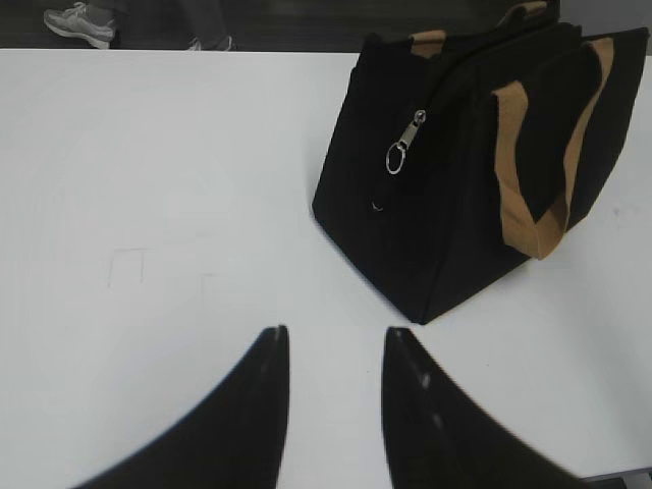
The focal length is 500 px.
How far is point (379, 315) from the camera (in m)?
0.420
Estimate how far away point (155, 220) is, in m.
0.475
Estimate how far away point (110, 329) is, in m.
0.400
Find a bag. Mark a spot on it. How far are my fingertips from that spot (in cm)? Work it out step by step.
Where the fingertips would meet: pixel (337, 364), depth ≈ 12.0 cm
Bag: pixel (514, 112), depth ≈ 28.5 cm
Ahead = object depth - fingertip depth = 28.5 - 12.0 = 16.5 cm
Right of the fingertips ≈ 10.4 cm
Down from the fingertips ≈ -9.9 cm
Distance = sqrt(ahead^2 + right^2 + down^2) = sqrt(16.5^2 + 10.4^2 + (-9.9)^2) = 21.9 cm
